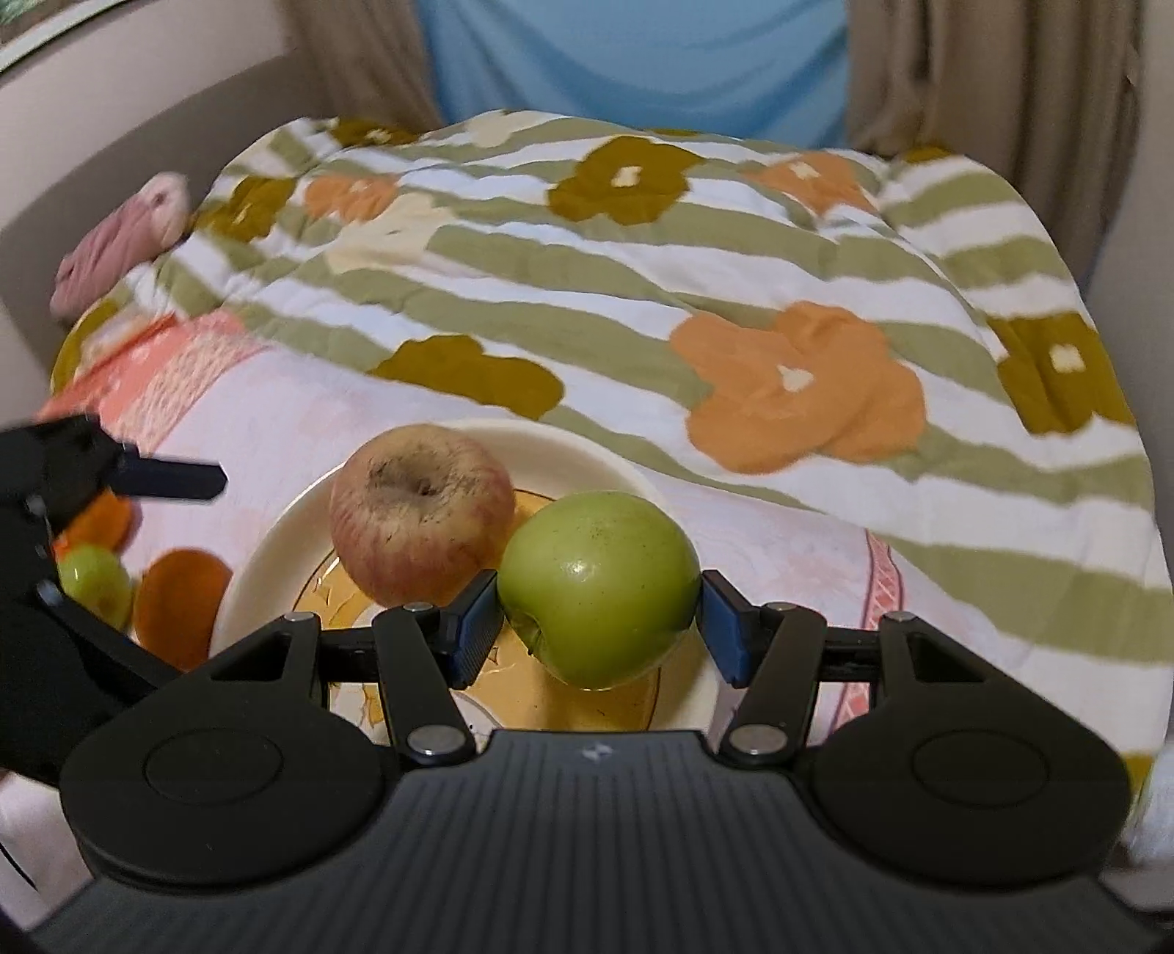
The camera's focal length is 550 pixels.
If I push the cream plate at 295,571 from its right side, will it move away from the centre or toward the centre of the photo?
away from the centre
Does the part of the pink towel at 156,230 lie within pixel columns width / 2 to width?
no
